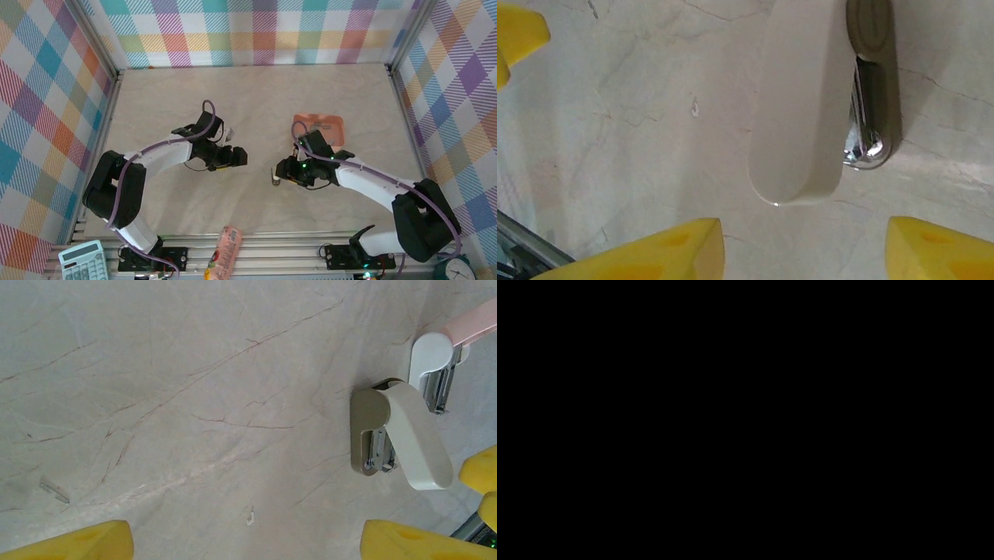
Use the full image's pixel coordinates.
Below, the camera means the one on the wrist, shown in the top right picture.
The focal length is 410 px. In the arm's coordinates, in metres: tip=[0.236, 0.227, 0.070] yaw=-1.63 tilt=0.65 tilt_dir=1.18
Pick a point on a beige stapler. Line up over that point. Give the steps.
Beige stapler: pixel (816, 107)
Where the gripper would land: (901, 153)
Offset right in the image: about -0.010 m
Offset up in the image: about 0.023 m
Image right, in the arm's axes = (cos(yaw), sin(yaw)) = (cos(-1.63), sin(-1.63)) = (-0.059, -0.998)
Image up, in the arm's axes = (-sin(yaw), cos(yaw)) = (0.998, -0.059)
Move = offset right * image right + offset up * image up = -0.010 * (-0.059, -0.998) + 0.023 * (0.998, -0.059) = (0.024, 0.009) m
Target = tip + move = (0.236, 0.227) + (0.024, 0.009) = (0.260, 0.236) m
Length of the move = sqrt(0.024^2 + 0.009^2) = 0.026 m
Lined up before moving (within 0.02 m)? 0.026 >= 0.02, so no
